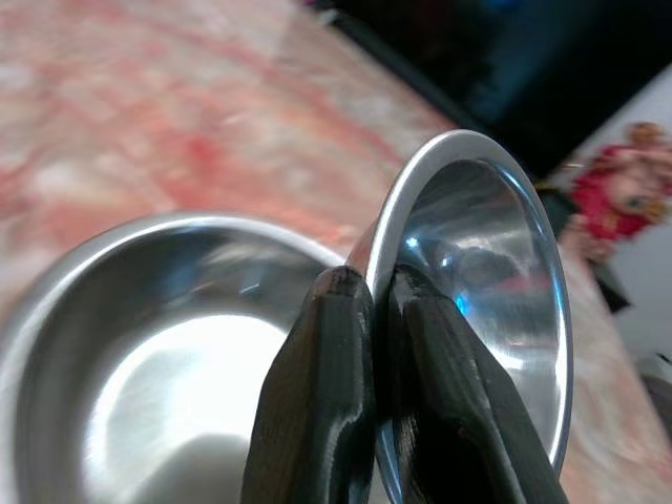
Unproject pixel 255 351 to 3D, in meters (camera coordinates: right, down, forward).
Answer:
(-0.039, 0.045, 0.196)

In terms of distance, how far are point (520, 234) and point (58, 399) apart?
167mm

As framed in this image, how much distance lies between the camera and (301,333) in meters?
0.07

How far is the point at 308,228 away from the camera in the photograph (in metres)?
0.31

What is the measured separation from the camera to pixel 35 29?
29.0 centimetres

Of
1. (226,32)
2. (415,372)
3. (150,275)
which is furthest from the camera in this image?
(226,32)

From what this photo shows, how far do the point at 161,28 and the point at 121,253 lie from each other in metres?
0.34

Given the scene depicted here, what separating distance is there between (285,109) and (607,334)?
478 mm

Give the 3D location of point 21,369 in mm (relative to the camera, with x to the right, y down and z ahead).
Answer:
(-85, 31, 112)

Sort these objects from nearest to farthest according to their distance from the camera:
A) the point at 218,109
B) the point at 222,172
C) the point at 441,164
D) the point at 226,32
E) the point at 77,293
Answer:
the point at 441,164 → the point at 77,293 → the point at 222,172 → the point at 218,109 → the point at 226,32

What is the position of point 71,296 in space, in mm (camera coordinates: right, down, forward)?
(-84, 14, 133)

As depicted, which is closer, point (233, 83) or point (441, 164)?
point (441, 164)

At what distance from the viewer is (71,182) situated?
22.2 centimetres

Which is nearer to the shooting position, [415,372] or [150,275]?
[415,372]

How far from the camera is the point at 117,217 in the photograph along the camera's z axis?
0.726 feet

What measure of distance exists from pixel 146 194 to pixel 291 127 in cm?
19.9

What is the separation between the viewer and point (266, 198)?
0.31 metres

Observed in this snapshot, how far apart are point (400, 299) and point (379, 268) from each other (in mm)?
11

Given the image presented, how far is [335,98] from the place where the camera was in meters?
0.54

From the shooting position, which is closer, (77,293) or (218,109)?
(77,293)

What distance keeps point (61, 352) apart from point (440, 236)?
0.13 metres

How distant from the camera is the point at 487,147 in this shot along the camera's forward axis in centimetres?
13.7

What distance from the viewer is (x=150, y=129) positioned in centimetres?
28.7
